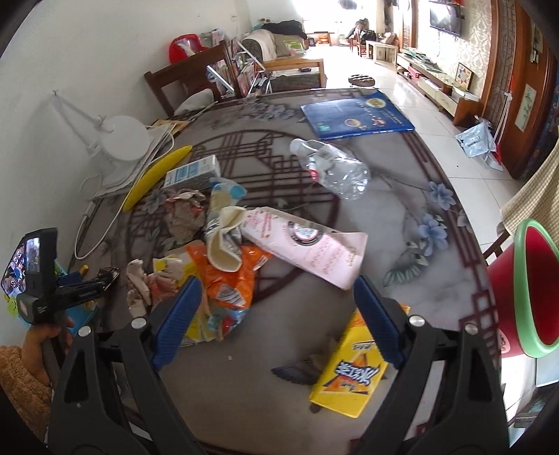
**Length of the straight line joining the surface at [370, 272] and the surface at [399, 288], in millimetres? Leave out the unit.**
46

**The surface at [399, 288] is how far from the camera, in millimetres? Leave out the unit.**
232

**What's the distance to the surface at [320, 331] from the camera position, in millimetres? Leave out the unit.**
224

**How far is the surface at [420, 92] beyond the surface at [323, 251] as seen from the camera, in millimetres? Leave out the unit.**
1894

